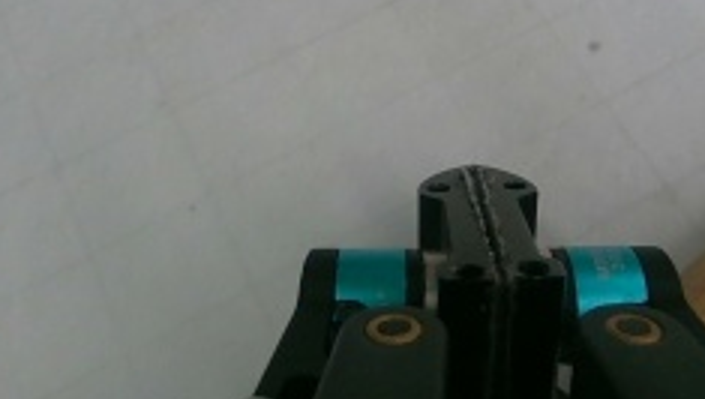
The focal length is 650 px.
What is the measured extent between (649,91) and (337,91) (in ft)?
0.189

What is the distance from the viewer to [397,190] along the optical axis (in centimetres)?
11.6

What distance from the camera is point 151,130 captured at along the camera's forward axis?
0.126m

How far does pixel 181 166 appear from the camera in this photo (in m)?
0.123

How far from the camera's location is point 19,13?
140 mm

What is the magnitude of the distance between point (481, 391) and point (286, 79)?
0.242ft

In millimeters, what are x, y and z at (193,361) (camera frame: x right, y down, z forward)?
(-26, 27, 110)

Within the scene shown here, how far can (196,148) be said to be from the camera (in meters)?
0.124

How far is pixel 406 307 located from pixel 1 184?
92 mm

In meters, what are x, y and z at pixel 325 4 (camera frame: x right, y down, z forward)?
(-0.005, -0.039, 0.131)

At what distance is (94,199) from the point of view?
0.404 feet

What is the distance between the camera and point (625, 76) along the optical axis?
0.384 feet

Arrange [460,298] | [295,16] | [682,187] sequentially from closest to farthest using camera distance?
[460,298]
[682,187]
[295,16]

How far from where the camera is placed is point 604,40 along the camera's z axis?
120mm

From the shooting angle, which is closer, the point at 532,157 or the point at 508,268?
the point at 508,268

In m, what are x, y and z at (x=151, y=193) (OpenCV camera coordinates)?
(-0.036, -0.001, 0.122)

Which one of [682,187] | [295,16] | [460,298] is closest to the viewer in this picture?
[460,298]

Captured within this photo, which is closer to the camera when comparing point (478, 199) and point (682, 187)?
point (478, 199)

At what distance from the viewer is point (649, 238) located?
0.106 m

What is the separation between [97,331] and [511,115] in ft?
0.268

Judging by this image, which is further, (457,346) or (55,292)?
(55,292)

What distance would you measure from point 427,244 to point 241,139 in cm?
4.7

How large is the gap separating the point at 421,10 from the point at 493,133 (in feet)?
0.098
